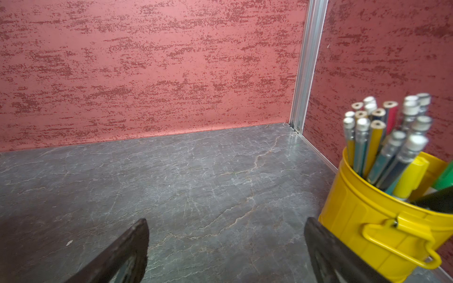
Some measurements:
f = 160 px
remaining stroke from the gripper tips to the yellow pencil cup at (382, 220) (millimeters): 27
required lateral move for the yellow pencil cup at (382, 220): right
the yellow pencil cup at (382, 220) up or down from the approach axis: down
